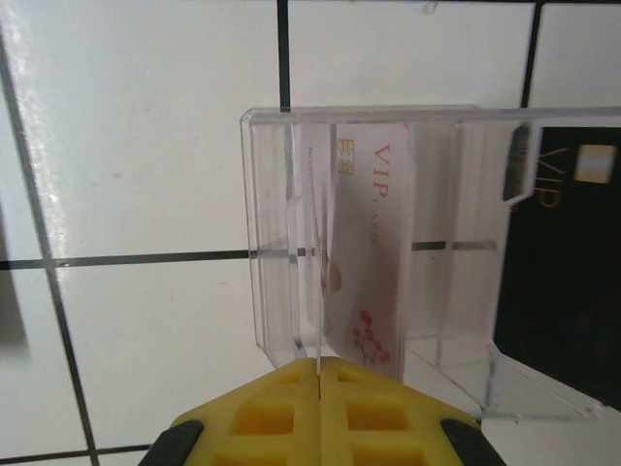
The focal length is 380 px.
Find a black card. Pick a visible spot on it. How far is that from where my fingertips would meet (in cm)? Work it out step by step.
Where the fingertips would meet: pixel (318, 378), depth ≈ 9.3 cm
Black card: pixel (563, 271), depth ≈ 13.0 cm
Forward = object depth - fingertip depth = 13.0 - 9.3 = 3.7 cm
Right of the fingertips ≈ 8.5 cm
Down from the fingertips ≈ -2.3 cm
Distance = sqrt(forward^2 + right^2 + down^2) = sqrt(3.7^2 + 8.5^2 + (-2.3)^2) = 9.6 cm
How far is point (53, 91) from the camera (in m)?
0.14
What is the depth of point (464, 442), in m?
0.06
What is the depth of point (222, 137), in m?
0.15
